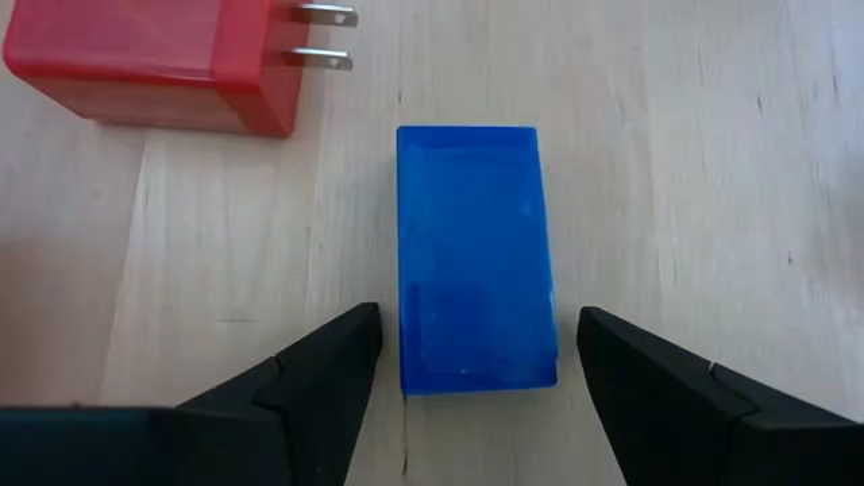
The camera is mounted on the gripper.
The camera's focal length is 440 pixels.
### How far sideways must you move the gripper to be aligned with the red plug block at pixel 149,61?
7 centimeters to the left

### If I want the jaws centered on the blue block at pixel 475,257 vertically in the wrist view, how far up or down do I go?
2 centimeters up

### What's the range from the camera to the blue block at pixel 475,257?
about 10 centimeters

